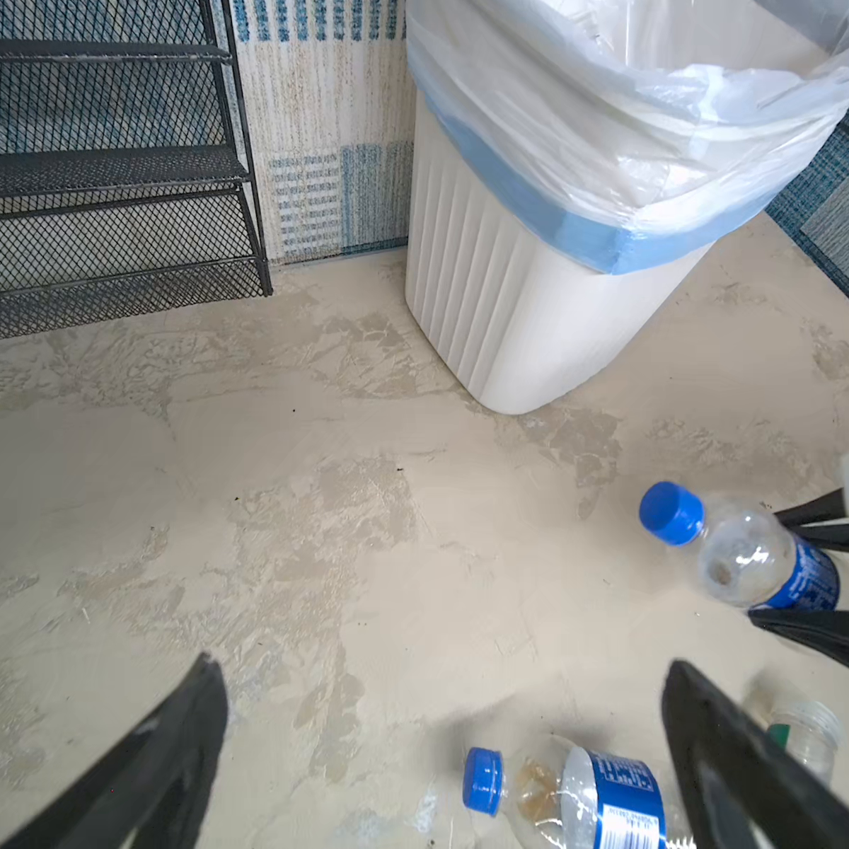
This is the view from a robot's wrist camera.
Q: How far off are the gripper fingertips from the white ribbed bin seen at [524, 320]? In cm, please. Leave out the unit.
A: 27.3
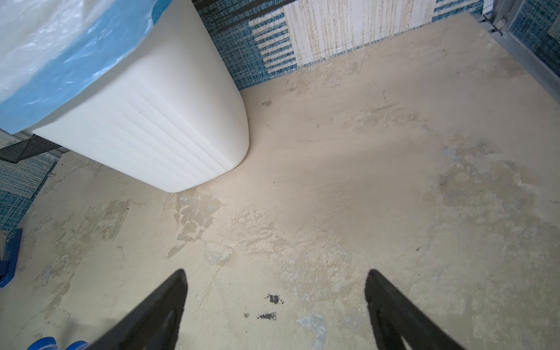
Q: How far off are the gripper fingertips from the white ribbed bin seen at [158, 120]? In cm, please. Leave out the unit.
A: 21.6
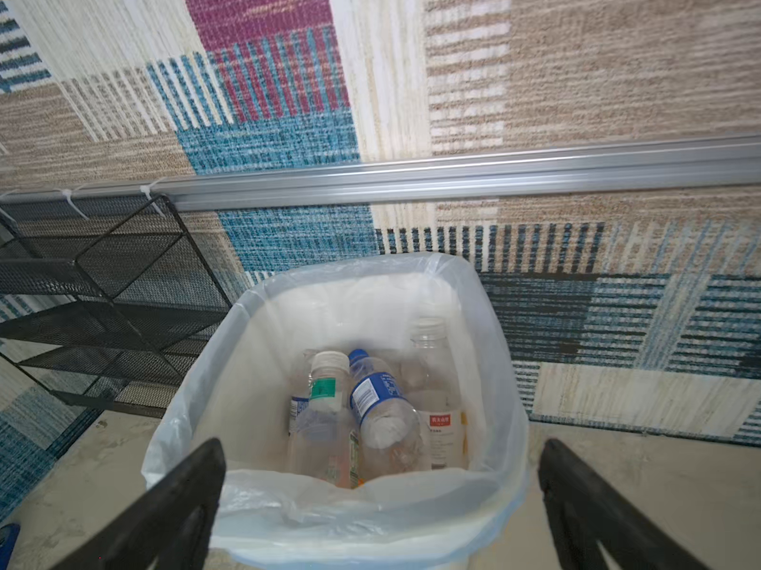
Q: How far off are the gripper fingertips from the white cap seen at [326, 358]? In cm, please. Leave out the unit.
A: 27.7
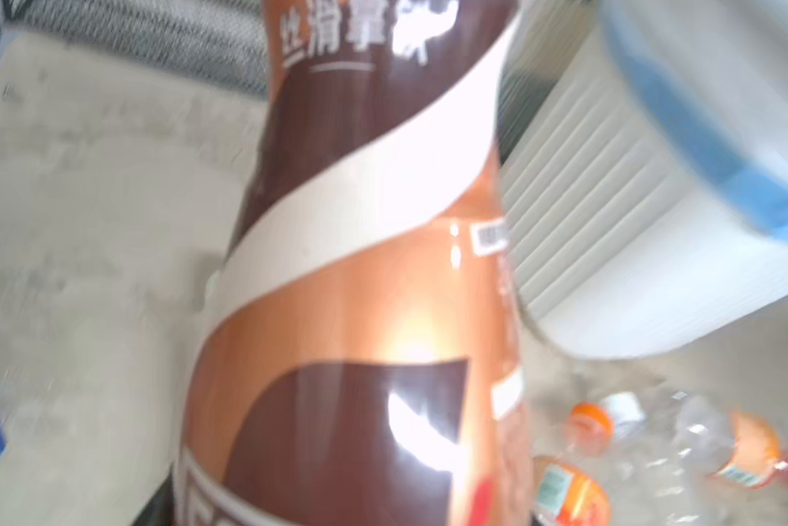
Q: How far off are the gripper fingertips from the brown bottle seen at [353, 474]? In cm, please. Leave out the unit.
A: 4.1
